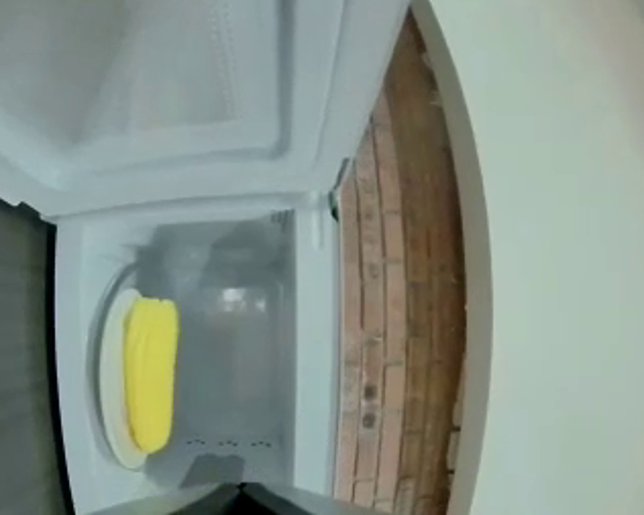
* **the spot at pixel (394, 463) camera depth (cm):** 65.8
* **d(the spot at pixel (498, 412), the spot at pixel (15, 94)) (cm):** 83.7
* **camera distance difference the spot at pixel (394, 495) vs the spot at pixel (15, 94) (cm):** 53.9
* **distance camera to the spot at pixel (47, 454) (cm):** 15.6
